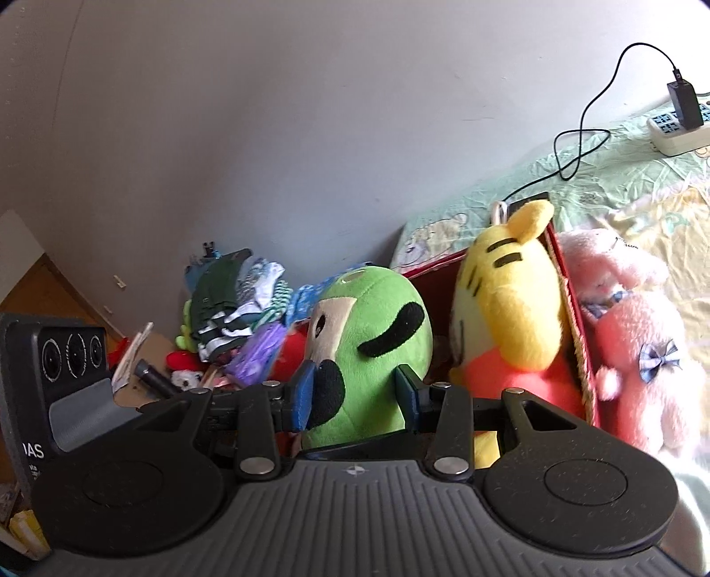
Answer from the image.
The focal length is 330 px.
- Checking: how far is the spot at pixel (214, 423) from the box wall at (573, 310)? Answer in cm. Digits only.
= 17.4
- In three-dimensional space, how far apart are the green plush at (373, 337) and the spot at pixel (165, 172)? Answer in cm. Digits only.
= 97.6
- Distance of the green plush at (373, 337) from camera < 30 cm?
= yes
